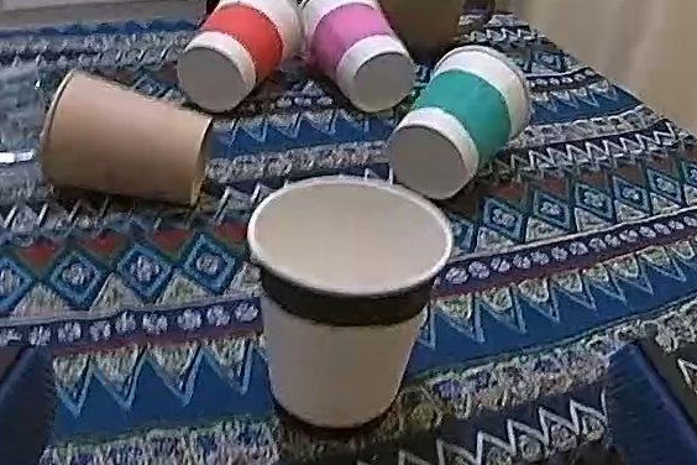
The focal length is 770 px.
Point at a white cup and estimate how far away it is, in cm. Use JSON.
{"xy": [347, 252], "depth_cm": 28.0}
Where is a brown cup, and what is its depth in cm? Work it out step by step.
Position in the image: (108, 140)
Edges: (45, 124), (208, 151)
Span in pixels = √((208 − 45)² + (151 − 124)²) = 165 px
Physical span ≈ 9.2 cm
Depth = focal length × physical span ÷ span in pixels = 770 × 9.2 ÷ 165 = 42.9 cm
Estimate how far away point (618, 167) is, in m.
0.527
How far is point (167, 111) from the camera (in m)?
0.419
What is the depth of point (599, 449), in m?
0.317
